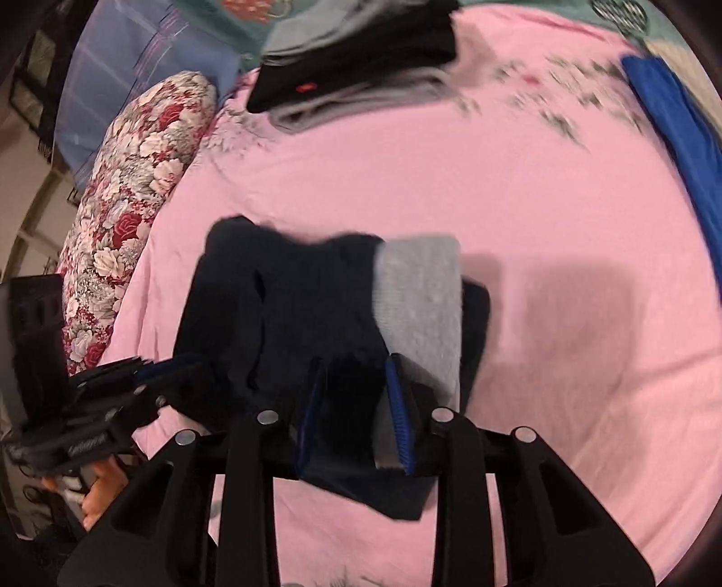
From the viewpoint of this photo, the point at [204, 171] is 42.7 cm away.
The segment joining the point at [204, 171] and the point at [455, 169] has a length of 44.3 cm.
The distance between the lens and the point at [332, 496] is 15.7 cm.
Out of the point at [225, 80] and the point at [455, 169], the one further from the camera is the point at [225, 80].
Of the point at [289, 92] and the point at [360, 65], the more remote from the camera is the point at [289, 92].
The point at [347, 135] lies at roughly 29.6 cm from the camera.
